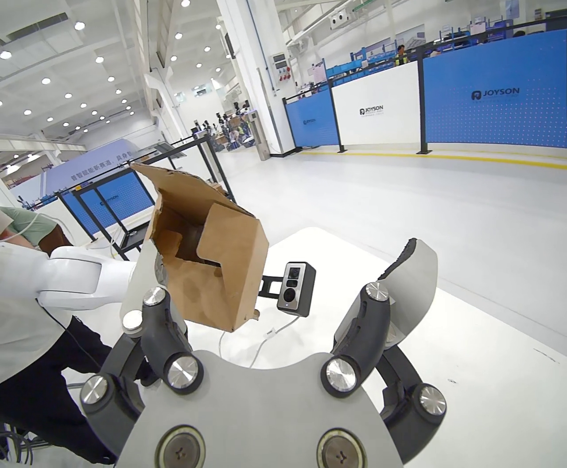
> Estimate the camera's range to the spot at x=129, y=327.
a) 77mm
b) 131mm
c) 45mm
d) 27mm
a) 77mm
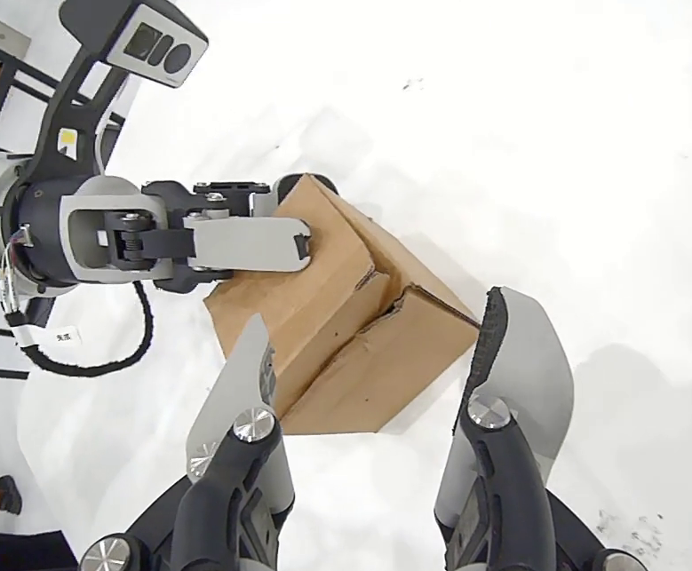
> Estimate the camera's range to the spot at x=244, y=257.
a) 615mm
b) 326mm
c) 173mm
c) 173mm
